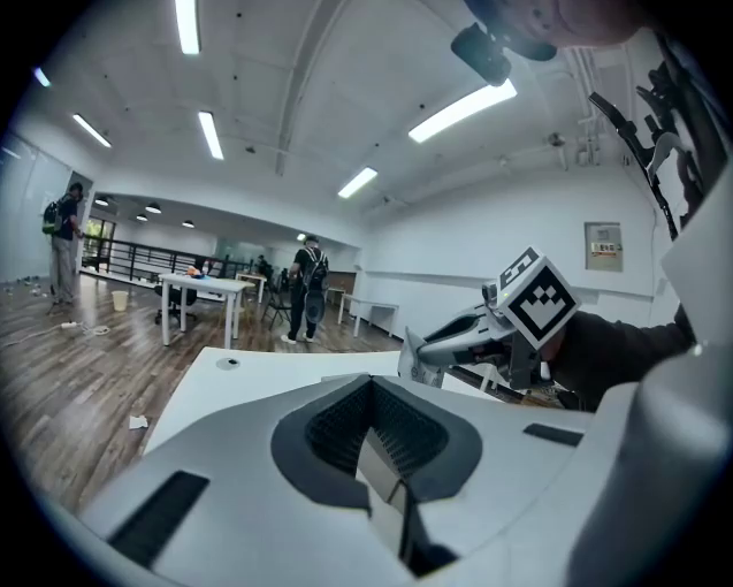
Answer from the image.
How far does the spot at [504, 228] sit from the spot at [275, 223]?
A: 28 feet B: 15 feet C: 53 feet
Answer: B
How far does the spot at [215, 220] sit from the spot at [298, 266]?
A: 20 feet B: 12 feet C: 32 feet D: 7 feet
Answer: B
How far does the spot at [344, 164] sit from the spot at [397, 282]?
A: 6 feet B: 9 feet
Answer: B
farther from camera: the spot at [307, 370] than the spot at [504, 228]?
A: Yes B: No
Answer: B
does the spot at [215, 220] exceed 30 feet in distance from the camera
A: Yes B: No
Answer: B
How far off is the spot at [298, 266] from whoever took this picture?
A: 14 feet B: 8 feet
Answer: B
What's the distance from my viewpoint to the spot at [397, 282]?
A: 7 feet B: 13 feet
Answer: B
